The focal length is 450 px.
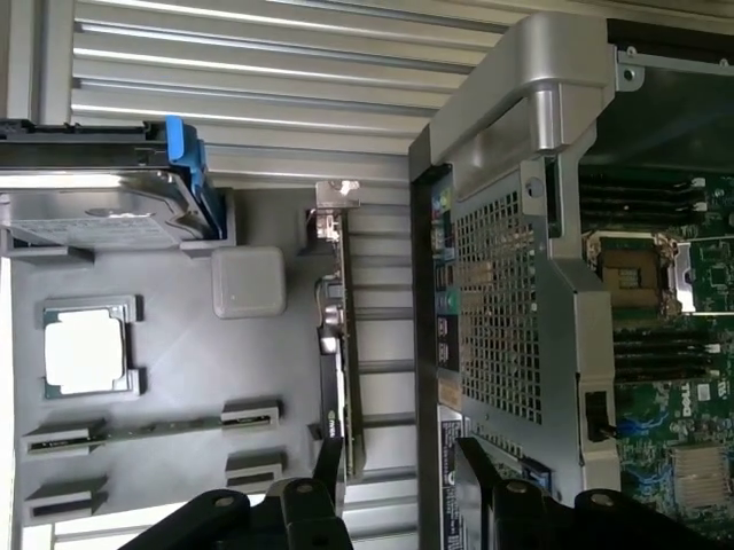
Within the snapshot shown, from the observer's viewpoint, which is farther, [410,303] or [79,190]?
[410,303]

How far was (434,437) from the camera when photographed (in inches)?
12.55

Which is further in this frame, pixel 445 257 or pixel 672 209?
pixel 672 209

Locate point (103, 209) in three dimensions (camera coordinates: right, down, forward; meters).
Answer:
(-0.113, -0.031, 0.193)

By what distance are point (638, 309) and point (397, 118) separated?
0.803 feet

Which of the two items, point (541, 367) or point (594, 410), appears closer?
point (594, 410)

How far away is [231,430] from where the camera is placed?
0.945 feet

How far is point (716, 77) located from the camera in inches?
8.14

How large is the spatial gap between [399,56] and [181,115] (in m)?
0.174

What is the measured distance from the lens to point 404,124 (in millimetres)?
353

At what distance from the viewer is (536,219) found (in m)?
0.203

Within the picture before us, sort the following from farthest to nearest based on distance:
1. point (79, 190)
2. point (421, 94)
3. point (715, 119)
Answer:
1. point (421, 94)
2. point (715, 119)
3. point (79, 190)

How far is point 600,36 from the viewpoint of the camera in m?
0.189

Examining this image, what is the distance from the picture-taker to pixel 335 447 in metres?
0.128

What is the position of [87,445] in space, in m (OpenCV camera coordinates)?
(-0.168, 0.099, 0.269)

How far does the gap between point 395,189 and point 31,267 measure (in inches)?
9.94

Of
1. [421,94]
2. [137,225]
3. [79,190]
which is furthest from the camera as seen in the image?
[421,94]

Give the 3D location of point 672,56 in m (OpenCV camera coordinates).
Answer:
(0.136, -0.100, 0.198)

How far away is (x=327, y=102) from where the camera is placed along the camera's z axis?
343 mm

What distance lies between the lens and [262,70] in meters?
0.335

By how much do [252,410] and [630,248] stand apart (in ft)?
1.033

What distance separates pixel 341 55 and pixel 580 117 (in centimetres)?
22.1

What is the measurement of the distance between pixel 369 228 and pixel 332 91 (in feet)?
0.362
